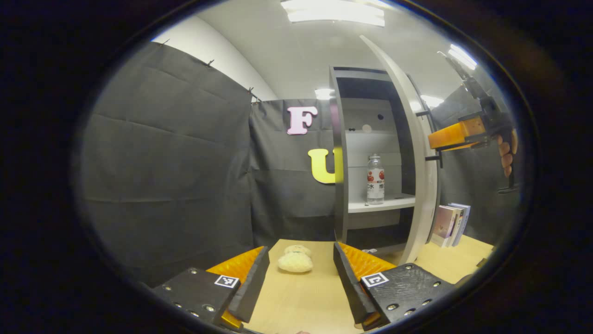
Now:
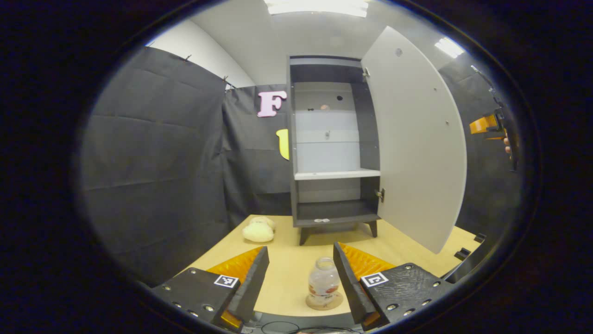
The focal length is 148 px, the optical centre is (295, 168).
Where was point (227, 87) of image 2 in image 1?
[253, 99]
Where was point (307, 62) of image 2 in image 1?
[352, 76]
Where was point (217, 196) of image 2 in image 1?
[243, 218]
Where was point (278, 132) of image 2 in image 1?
[310, 152]
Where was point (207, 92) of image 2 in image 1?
[232, 104]
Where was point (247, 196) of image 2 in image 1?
[275, 220]
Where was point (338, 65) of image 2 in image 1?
[382, 81]
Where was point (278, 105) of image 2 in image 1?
[308, 123]
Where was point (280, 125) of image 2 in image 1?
[312, 144]
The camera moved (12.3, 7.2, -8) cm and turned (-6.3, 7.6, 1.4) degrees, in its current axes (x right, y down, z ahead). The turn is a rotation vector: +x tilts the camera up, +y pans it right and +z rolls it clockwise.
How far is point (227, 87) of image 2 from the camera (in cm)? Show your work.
Match in image 1: (253, 99)
Lens distortion: too large to triangulate
Estimated depth ≈ 143.1 cm
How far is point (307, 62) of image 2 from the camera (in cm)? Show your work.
Match in image 1: (352, 76)
Lens distortion: too large to triangulate
Estimated depth ≈ 60.3 cm
